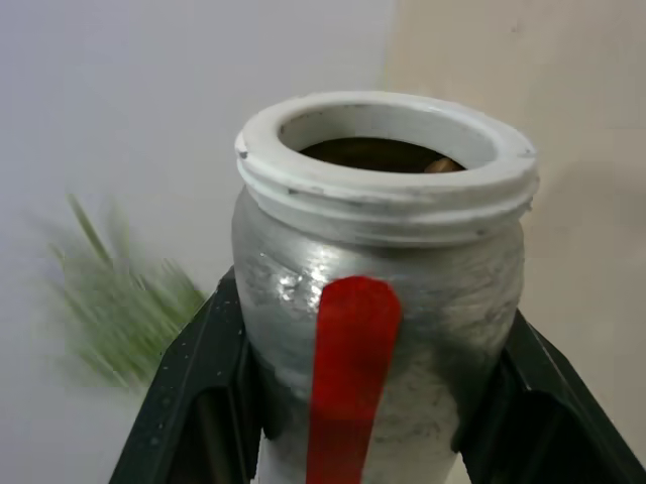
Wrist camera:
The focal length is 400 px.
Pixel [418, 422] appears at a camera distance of 62 mm.
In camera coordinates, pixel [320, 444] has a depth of 63 mm.
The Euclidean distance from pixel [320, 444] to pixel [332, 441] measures 2 mm.
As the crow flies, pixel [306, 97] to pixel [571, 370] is 63 mm.
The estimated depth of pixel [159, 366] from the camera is 62 mm.
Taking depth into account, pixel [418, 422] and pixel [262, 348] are 27 mm apart.
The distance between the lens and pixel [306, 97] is 69 mm.
